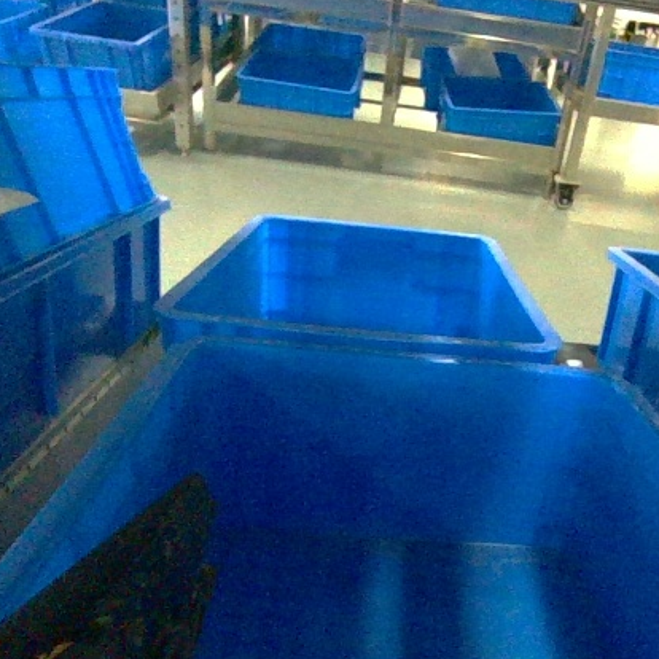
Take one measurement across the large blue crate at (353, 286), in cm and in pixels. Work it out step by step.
Physical size ~ 32.0 cm
Edge pixels: (185, 279), (528, 295)
Size in the image = sqrt((528 - 185)**2 + (295 - 279)**2) = 343 px
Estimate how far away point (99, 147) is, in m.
0.69
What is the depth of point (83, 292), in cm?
64.9
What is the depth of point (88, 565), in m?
0.07
